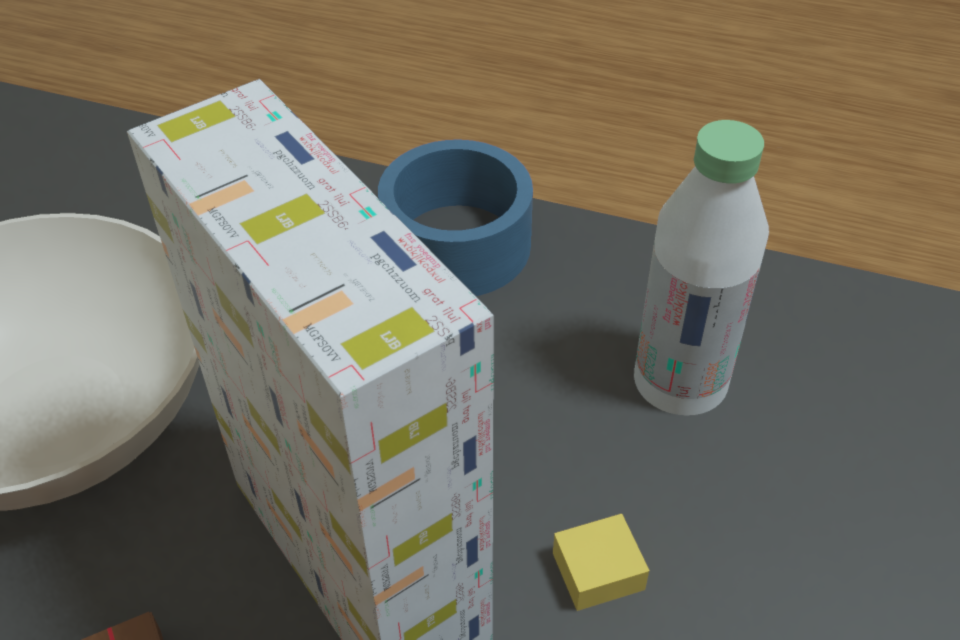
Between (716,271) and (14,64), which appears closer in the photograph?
(716,271)

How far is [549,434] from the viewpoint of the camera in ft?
1.938

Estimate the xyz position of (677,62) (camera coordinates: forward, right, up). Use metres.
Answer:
(1.923, 0.354, 0.462)

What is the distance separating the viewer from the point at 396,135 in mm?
1788

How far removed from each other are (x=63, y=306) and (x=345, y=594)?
294 mm

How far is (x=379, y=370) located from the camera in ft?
1.040

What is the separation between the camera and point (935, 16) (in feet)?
6.620

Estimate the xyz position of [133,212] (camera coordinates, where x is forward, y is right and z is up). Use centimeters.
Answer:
(71.6, -23.1, 7.2)

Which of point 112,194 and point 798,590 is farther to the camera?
point 112,194

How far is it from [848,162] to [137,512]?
145.0cm

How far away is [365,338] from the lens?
0.326 metres

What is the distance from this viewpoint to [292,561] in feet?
1.733

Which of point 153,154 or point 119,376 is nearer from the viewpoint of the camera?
point 153,154

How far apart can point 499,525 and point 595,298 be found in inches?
6.76

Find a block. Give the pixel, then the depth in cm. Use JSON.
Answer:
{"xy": [600, 562], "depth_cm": 51.6}

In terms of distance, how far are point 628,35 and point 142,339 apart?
1.536 metres

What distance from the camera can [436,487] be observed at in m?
0.378

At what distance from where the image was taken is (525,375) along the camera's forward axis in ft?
2.031
